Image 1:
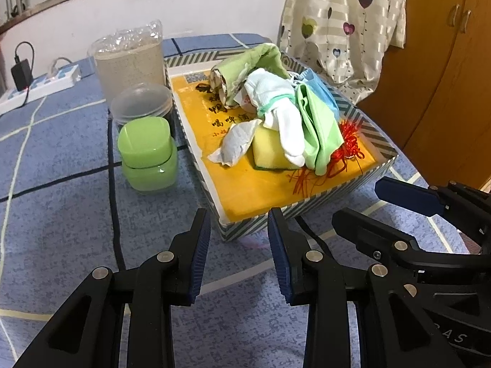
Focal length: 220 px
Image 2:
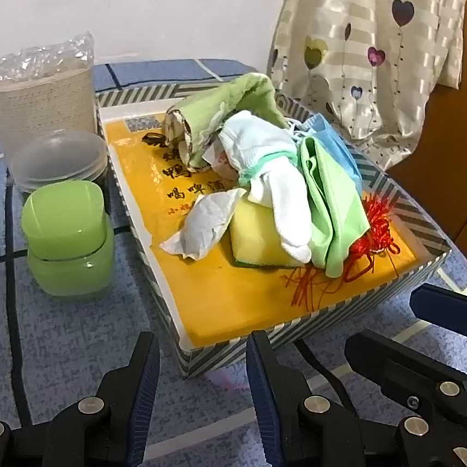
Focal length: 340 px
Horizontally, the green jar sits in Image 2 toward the left.
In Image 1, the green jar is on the left.
